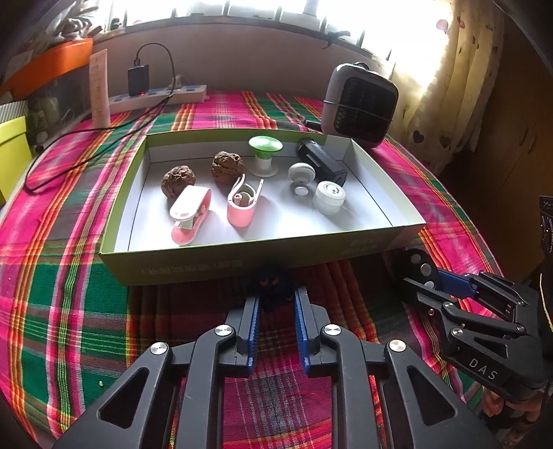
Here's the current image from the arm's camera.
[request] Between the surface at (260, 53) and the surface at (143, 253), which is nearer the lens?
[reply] I'd say the surface at (143, 253).
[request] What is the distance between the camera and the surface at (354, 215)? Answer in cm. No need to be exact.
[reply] The surface at (354, 215) sits about 19 cm away.
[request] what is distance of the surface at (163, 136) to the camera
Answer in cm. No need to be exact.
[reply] 17 cm or so.
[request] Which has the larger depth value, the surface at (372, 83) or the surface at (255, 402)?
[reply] The surface at (372, 83) is further away.
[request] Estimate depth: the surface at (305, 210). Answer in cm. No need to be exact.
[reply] Depth: 18 cm.
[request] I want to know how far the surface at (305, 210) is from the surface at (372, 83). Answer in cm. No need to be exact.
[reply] About 24 cm.
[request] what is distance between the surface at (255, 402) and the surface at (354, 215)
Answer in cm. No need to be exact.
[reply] About 17 cm apart.
